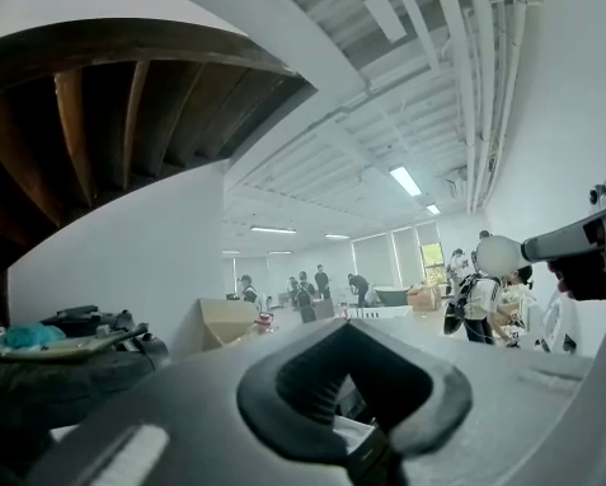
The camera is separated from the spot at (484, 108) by 0.80 m.
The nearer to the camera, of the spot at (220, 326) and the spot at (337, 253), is the spot at (220, 326).
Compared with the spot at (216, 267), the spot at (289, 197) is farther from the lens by 1.48 m.
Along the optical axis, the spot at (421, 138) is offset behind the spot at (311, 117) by 0.44 m.
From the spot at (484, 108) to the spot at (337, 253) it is 4.39 m.
